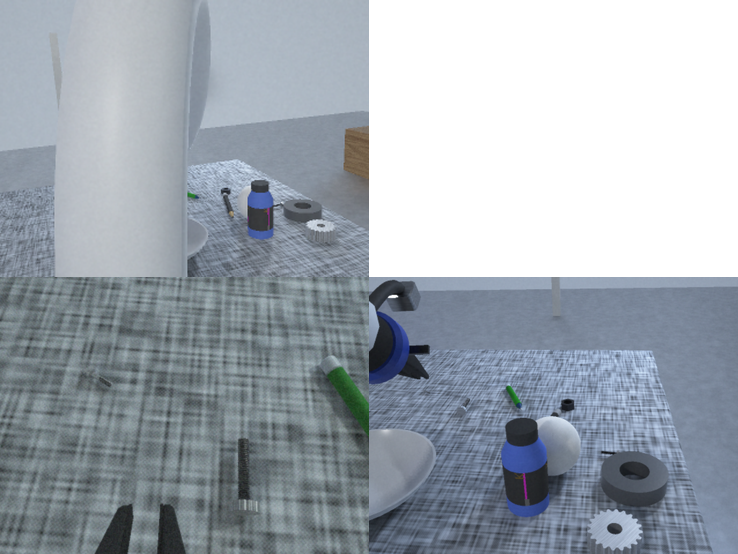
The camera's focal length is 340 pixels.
The camera's distance to the bolt at 243,501 comes out to 15.4cm.
The spot at pixel 241,288 sits 23.2cm from the camera.
Seen from the camera, the spot at pixel 349,552 lies at a depth of 15.9cm.
